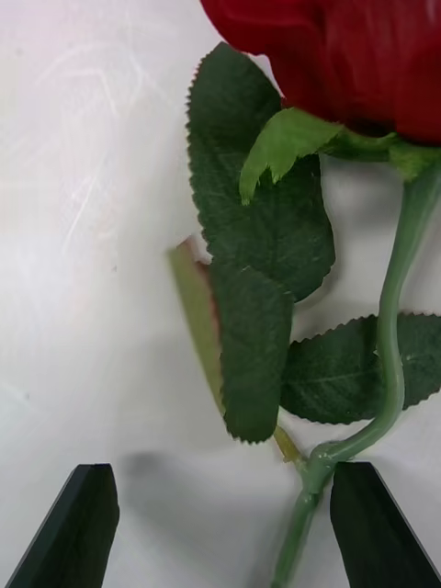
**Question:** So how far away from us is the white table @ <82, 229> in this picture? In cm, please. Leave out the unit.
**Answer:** 11.1

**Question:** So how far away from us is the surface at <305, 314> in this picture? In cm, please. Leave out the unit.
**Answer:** 10.4

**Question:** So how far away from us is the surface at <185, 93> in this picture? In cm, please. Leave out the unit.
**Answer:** 10.4

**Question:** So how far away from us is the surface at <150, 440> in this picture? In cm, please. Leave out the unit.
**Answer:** 11.2

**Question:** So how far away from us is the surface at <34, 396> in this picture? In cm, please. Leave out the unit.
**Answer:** 11.7

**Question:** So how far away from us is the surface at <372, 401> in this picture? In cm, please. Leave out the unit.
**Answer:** 10.1

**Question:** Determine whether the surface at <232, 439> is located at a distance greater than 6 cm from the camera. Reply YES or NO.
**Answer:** YES

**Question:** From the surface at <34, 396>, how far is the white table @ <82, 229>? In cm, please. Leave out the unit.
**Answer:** 5.7

